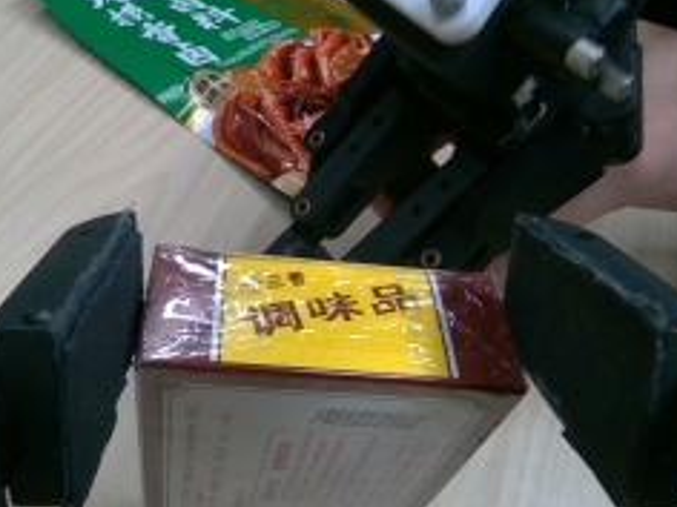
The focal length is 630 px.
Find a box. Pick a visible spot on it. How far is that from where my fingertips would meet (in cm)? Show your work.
Where the fingertips would meet: pixel (323, 259), depth ≈ 11.4 cm
Box: pixel (331, 373), depth ≈ 8.1 cm
Ahead = object depth - fingertip depth = 8.1 - 11.4 = -3.3 cm
Right of the fingertips ≈ -0.2 cm
Down from the fingertips ≈ 1.3 cm
Distance = sqrt(ahead^2 + right^2 + down^2) = sqrt((-3.3)^2 + (-0.2)^2 + 1.3^2) = 3.6 cm
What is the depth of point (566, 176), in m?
0.16
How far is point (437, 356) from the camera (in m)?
0.08
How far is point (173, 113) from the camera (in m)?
0.31
